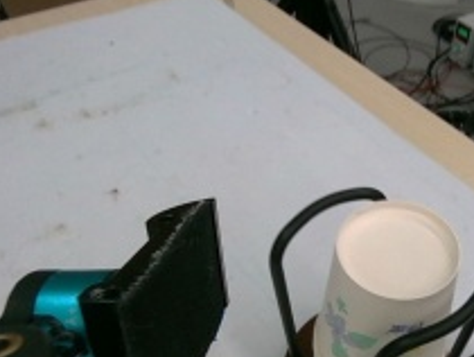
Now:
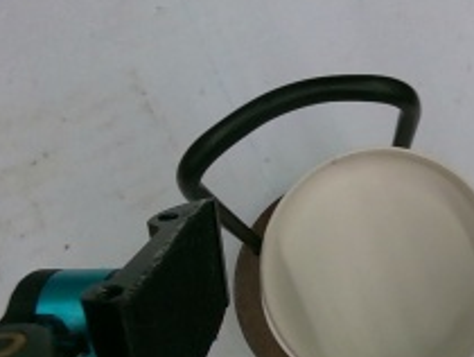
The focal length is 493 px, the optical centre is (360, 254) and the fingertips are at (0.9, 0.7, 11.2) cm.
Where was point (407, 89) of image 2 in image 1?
[377, 191]
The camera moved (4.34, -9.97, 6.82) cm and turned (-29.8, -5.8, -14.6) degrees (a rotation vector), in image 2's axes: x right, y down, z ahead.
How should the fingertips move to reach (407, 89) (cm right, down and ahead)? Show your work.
Match in image 1: (377, 191)
Lens distortion: small
Without the rotation = (377, 191) rotated by (29.8, 5.8, 14.6) degrees = (496, -102)
Disparity in y = -102 - 89 = -191 px
Pixels from centre = -102 - 254 = -356 px
Depth = (focal length · move down - pixels from centre · move ahead) / disparity = (493 · (-9.97) - (-356) · 6.82) / (-191) = (-4915.21 - (-2427.92)) / (-191) = -2487.29 / (-191) = 13.0 cm
Right of the camera = (x - centre x) · depth / focal length = (407 - 360) · 13.0 / 493 = 1.2 cm
Down from the camera = (y - centre y) · depth / focal length = (89 - 254) · 13.0 / 493 = -4.4 cm
Offset = (right, down, depth) - fingertips = (1.2, -4.4, 13.0) - (0.9, 0.7, 11.2) = (0.3, -5.1, 1.8) cm
Between the fingers? no
